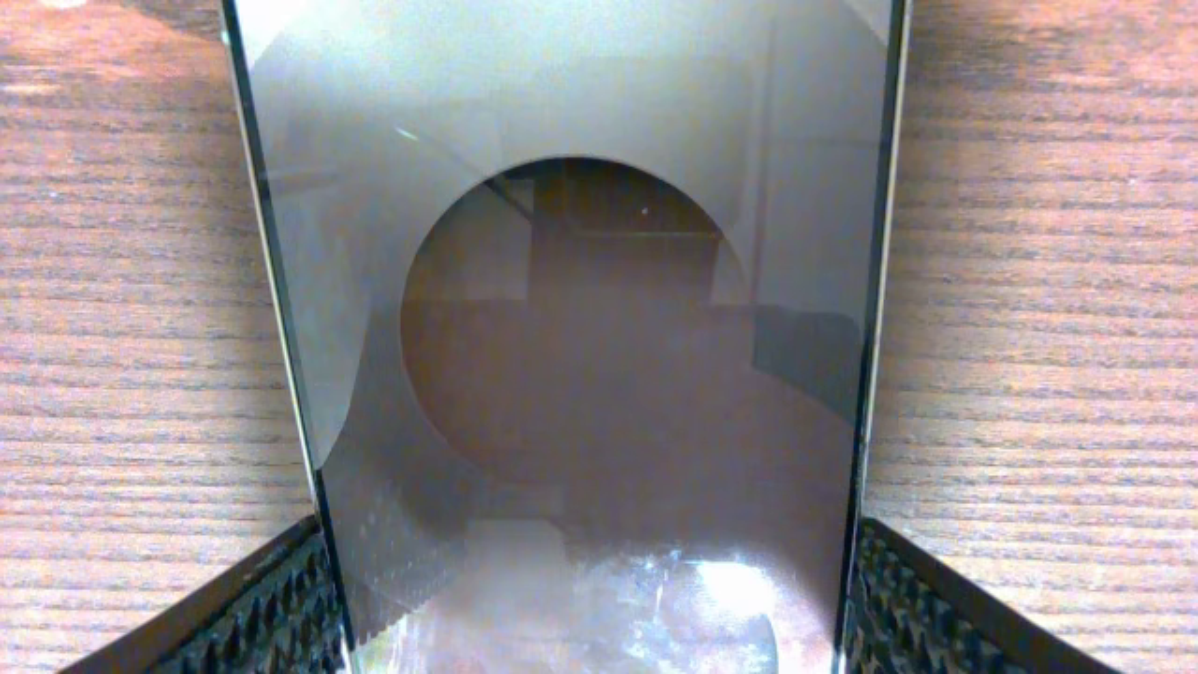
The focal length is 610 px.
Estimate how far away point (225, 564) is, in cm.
9.9
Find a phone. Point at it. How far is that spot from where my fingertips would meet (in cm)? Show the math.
Where the fingertips would meet: pixel (598, 553), depth ≈ 9.5 cm
Phone: pixel (575, 178), depth ≈ 7.4 cm
Ahead = object depth - fingertip depth = 7.4 - 9.5 = -2.1 cm
Right of the fingertips ≈ -0.3 cm
Down from the fingertips ≈ -5.3 cm
Total distance = sqrt(ahead^2 + right^2 + down^2) = sqrt((-2.1)^2 + (-0.3)^2 + (-5.3)^2) = 5.7 cm
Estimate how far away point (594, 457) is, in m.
0.086
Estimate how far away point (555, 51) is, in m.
0.069
